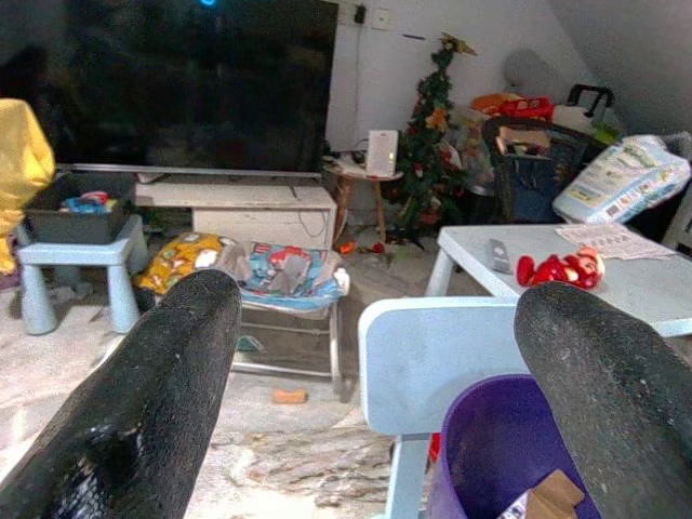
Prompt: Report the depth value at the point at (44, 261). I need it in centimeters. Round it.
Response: 121

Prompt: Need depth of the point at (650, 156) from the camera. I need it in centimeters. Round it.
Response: 152

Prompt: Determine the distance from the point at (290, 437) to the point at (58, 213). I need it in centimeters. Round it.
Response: 86

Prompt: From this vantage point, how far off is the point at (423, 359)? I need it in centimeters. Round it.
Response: 57

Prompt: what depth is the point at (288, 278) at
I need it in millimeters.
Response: 1443

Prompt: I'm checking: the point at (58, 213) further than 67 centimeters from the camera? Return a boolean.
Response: true

